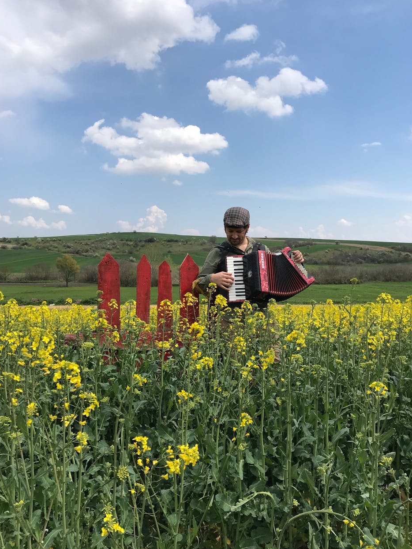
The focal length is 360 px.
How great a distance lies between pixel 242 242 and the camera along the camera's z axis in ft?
20.3

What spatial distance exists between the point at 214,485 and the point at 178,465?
97 centimetres

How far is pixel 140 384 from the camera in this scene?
2.53 metres

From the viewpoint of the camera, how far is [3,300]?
3732mm

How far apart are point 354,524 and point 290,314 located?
2.87 m

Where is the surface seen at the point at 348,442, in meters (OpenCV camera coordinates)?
(1.36, 1.61, 3.46)

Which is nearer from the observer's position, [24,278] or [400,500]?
[400,500]

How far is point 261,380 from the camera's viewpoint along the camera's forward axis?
3.11 m

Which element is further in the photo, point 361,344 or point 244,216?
point 244,216

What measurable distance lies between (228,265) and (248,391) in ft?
9.72

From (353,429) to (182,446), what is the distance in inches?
86.0

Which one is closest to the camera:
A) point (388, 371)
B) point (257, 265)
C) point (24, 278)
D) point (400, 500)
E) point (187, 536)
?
point (187, 536)

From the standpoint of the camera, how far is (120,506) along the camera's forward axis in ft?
8.07

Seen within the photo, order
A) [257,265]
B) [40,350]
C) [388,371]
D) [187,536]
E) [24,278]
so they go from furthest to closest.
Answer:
1. [24,278]
2. [257,265]
3. [388,371]
4. [187,536]
5. [40,350]

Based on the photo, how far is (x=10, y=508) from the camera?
2204 millimetres

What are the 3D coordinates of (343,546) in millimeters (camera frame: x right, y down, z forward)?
(863, 1703, 2254)

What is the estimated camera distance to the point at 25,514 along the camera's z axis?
2.43 metres

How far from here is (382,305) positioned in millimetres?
3943

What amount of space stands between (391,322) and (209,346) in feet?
6.41

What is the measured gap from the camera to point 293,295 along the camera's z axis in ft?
19.8

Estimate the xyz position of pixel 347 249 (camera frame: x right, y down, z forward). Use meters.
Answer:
(25.47, -4.48, 65.24)

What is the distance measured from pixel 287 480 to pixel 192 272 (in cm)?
362

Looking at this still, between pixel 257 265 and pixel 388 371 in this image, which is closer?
pixel 388 371
